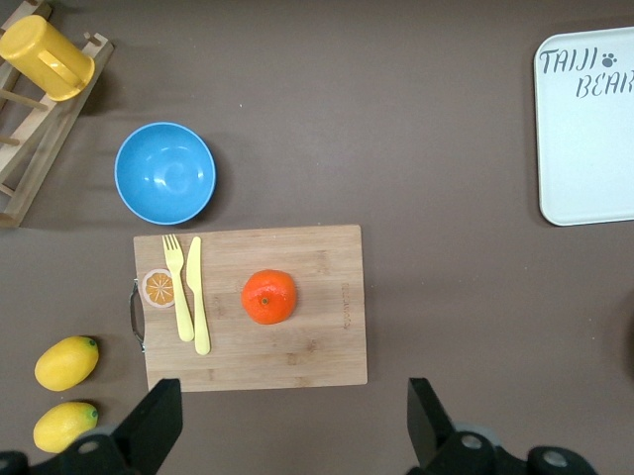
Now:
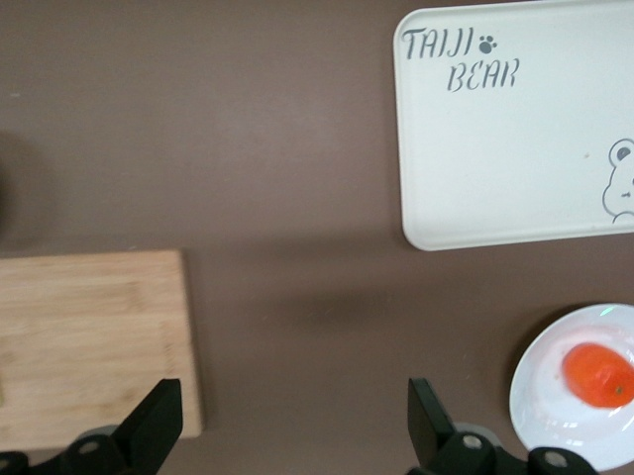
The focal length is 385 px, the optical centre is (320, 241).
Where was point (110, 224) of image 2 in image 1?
[303, 204]
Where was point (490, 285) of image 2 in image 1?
[613, 257]
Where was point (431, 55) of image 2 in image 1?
[563, 70]
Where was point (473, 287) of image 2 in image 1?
[597, 259]
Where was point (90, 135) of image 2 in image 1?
[293, 134]
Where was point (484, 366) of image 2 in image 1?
[609, 329]
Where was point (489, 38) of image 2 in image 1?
[611, 55]
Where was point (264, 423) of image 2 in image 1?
[418, 375]
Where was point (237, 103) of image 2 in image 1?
[408, 109]
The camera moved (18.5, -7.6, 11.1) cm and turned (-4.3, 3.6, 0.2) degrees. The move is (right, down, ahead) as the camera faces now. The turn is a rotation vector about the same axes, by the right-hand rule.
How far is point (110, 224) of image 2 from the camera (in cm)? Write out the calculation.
Match in image 1: (303, 204)
Lens distortion: small
Corrected for the turn = (303, 204) rotated by (4.3, -3.6, -0.2) degrees = (278, 174)
Disparity in x = 278 - 110 = 168 px
Pixels from centre = 278 - 320 = -42 px
Depth = (focal length · move right - pixels from centre · move ahead) / disparity = (385 · 18.5 - (-42) · 11.1) / 168 = (7122.5 - (-466.2)) / 168 = 7588.7 / 168 = 45.2 cm
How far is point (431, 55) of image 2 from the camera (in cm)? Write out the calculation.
Match in image 1: (563, 70)
Lens distortion: small
Corrected for the turn = (563, 70) rotated by (4.3, -3.6, -0.2) degrees = (538, 41)
Disparity in x = 538 - 431 = 107 px
Pixels from centre = 538 - 320 = 218 px
Depth = (focal length · move right - pixels from centre · move ahead) / disparity = (385 · 18.5 - 218 · 11.1) / 107 = (7122.5 - 2419.8) / 107 = 4702.7 / 107 = 44.0 cm
